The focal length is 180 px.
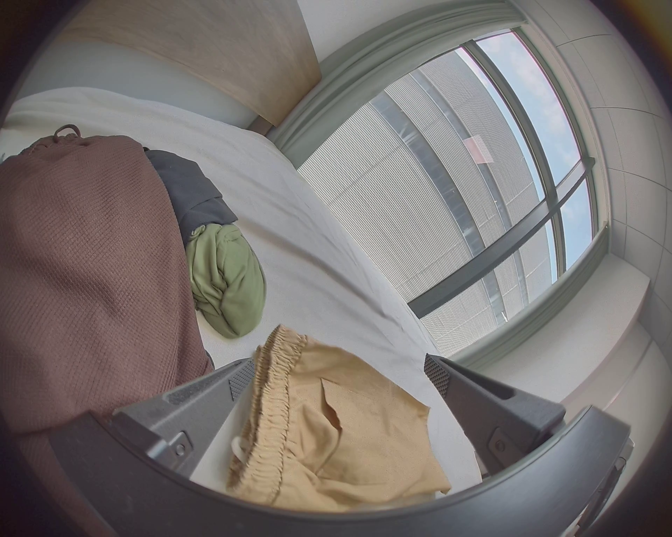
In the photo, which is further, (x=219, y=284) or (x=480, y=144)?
(x=480, y=144)

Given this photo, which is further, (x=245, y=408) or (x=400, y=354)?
(x=400, y=354)

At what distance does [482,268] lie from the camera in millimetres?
1136

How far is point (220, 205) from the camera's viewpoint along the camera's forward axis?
0.658 feet

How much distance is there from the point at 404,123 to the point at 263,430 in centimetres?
137.1

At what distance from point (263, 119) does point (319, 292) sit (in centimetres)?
99.5

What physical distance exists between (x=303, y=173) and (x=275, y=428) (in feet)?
3.902

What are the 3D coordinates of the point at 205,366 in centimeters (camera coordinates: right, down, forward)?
(-11.0, 8.2, 12.1)

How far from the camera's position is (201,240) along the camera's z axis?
15.5 cm

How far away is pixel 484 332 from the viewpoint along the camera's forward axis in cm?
142.0

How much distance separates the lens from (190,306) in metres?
0.132

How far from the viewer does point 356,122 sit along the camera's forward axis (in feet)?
2.955

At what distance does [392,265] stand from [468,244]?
0.638m

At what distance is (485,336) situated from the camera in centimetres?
133.7

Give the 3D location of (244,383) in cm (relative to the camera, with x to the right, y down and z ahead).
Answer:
(-4.8, 5.9, 7.8)

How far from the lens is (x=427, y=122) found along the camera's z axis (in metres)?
0.870

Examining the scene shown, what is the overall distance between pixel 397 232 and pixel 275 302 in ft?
3.584

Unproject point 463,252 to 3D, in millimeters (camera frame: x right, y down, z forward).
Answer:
(991, -130, 1227)

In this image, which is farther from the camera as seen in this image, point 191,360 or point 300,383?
point 300,383

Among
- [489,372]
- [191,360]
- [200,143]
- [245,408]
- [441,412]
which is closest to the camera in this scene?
[191,360]

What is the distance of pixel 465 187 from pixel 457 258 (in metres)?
0.536

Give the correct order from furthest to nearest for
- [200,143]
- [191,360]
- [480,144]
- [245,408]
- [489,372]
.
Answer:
1. [489,372]
2. [480,144]
3. [200,143]
4. [245,408]
5. [191,360]

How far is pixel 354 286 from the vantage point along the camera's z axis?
0.527 metres
